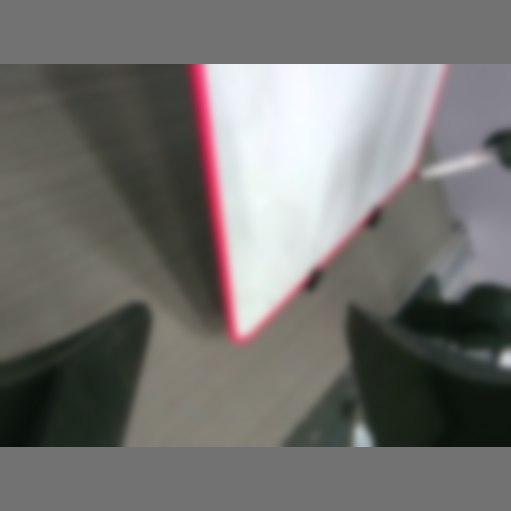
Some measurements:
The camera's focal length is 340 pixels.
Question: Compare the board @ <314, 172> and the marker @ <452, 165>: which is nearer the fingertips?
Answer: the board

